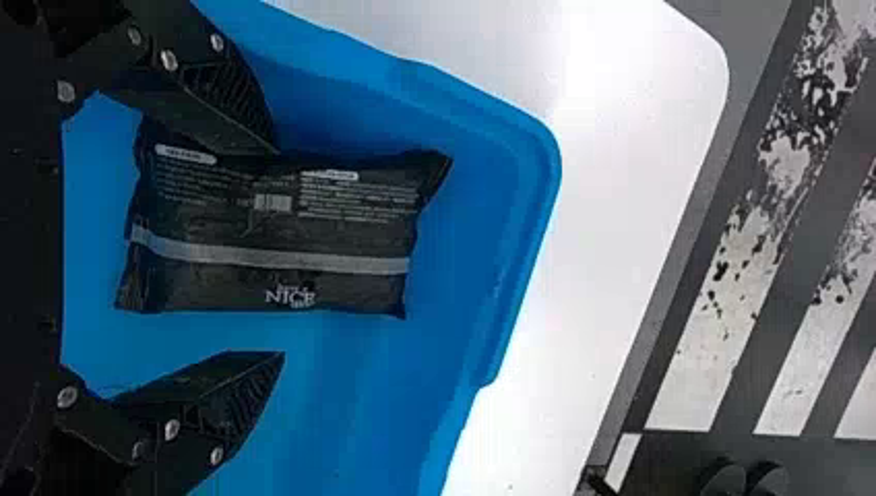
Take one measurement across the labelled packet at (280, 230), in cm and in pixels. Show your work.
Actual size ≈ 12.0 cm
Edges: (129, 214), (413, 245)
Size in the image = √((413 − 129)² + (245 − 214)²) = 286 px
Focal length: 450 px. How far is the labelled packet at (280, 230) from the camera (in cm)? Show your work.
Depth = focal length × actual size ÷ size in the image = 450 × 12.0 ÷ 286 = 18.9 cm
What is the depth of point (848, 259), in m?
1.910
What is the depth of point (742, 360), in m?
1.781
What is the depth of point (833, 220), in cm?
179.3
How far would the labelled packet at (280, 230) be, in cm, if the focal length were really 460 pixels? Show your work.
Depth = focal length × actual size ÷ size in the image = 460 × 12.0 ÷ 286 = 19.3 cm
